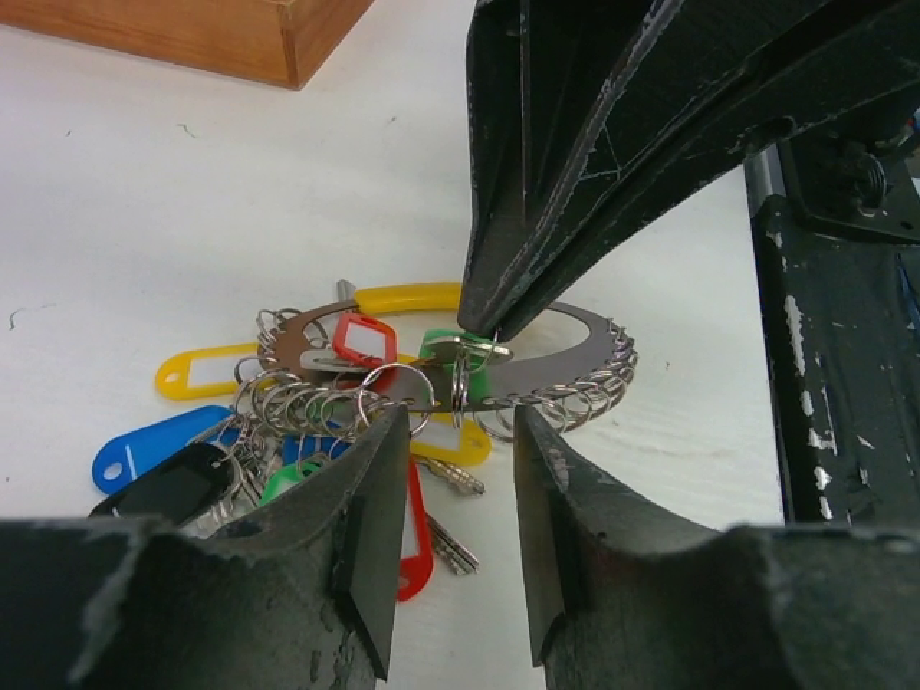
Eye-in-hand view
Determine if the red-tagged key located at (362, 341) sits right or left of the blue tag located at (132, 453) in the picture.
Right
Judging by the image, which way, down or up, should the red-tagged key go to reach the blue tag?
Down
gripper goes 2 inches forward, fingertips short of the red-tagged key?
No
